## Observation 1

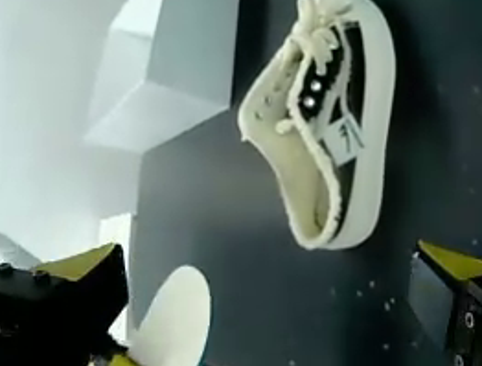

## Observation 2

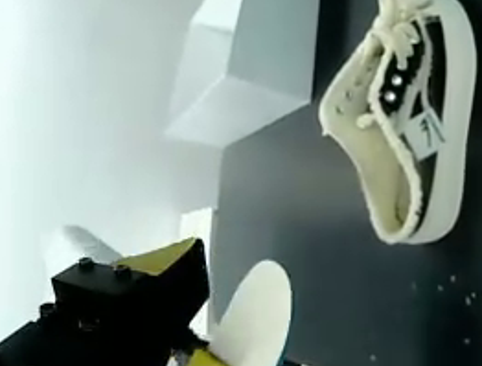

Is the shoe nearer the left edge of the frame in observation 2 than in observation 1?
no
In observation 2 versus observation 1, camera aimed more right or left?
left
